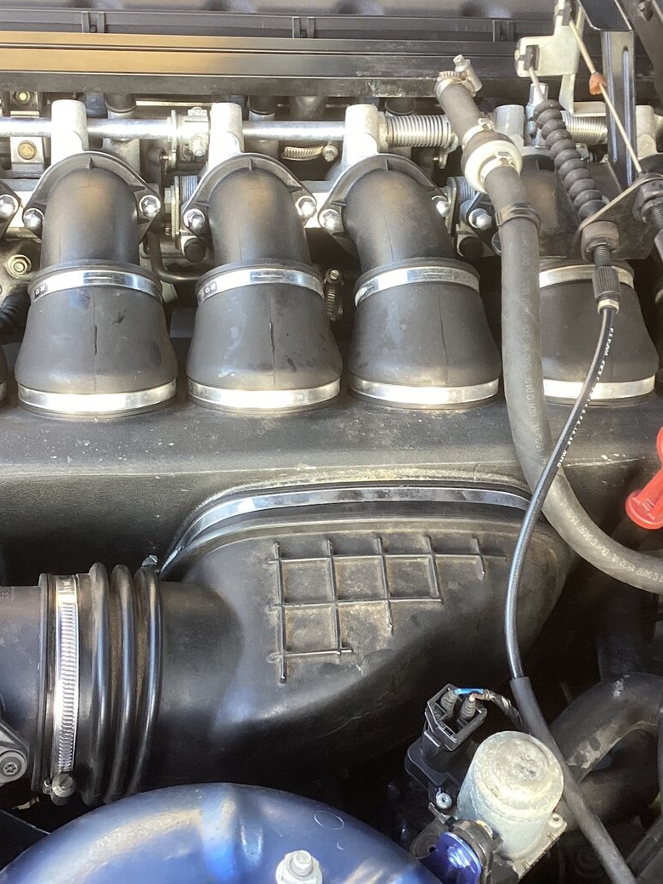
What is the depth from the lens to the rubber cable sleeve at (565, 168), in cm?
74.3
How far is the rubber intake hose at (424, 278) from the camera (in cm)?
74.7
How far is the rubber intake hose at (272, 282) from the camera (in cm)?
73.5
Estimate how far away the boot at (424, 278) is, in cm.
74.7
